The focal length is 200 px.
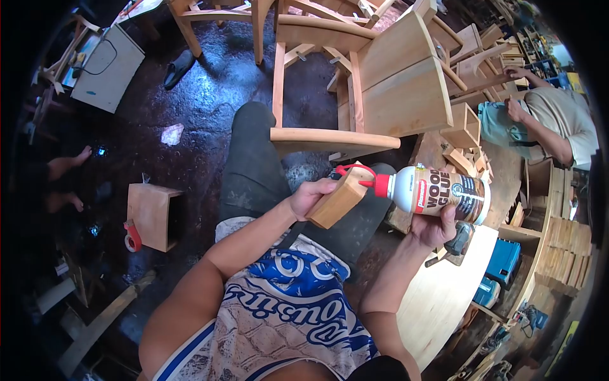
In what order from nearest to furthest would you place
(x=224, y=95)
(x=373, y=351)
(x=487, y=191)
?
1. (x=487, y=191)
2. (x=373, y=351)
3. (x=224, y=95)

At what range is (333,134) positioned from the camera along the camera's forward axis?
484 mm

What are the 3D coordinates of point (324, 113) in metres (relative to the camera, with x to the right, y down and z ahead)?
(0.105, -0.504, 1.054)

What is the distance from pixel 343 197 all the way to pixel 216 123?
3.199 feet

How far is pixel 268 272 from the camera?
1.219 feet

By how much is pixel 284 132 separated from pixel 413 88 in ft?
1.248

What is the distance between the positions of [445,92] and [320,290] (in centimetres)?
54.3

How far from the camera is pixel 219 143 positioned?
3.201 feet

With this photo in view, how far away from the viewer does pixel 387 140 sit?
505mm

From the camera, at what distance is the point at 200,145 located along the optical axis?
37.59 inches

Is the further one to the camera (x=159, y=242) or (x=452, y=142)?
(x=159, y=242)

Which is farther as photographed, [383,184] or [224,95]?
[224,95]

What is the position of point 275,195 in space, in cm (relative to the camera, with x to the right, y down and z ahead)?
(-7.9, -1.2, 49.9)

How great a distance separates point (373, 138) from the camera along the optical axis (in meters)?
0.494

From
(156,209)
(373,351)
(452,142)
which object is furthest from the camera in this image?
(156,209)

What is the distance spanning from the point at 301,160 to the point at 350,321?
2.902ft

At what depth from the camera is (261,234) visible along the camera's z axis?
1.239ft

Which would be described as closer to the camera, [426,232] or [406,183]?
[406,183]

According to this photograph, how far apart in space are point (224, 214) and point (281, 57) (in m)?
0.581

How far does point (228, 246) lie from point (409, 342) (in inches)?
68.83

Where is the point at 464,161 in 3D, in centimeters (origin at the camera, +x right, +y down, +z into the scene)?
(60.4, -14.5, 55.1)

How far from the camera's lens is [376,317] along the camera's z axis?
35.0cm

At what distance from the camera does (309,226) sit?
47.7 cm
